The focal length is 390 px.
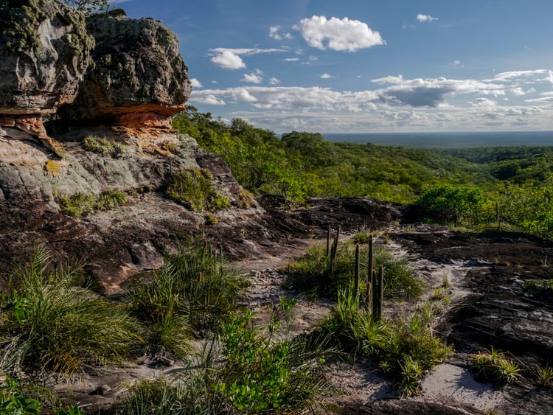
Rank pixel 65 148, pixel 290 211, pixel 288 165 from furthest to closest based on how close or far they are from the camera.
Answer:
1. pixel 288 165
2. pixel 290 211
3. pixel 65 148

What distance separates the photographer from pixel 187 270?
7809 mm

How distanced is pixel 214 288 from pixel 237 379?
3.22 meters

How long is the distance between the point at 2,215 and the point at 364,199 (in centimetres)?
1665

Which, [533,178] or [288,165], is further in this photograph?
[533,178]

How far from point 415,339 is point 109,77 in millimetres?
11297

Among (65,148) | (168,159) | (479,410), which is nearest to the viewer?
(479,410)

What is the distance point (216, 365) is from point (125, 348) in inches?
52.8

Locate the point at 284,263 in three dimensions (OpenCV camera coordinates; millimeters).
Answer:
(252, 1664, 11586)

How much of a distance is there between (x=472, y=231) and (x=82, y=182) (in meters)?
15.7

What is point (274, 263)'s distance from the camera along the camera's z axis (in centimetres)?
1173

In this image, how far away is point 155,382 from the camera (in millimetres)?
4750

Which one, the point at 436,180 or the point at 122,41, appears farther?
the point at 436,180

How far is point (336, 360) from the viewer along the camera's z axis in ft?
20.2

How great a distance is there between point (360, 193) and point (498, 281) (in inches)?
796

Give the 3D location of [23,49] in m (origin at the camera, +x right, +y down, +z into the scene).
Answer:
(-5.83, -3.66, 9.02)

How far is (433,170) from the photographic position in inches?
2547

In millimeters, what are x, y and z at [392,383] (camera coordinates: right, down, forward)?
(1689, 2563, 5676)

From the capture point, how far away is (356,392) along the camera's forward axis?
550cm

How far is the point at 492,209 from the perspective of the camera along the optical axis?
21.0m

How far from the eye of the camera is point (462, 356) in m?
6.46

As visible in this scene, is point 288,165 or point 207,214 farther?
point 288,165

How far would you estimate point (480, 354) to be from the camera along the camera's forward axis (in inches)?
252
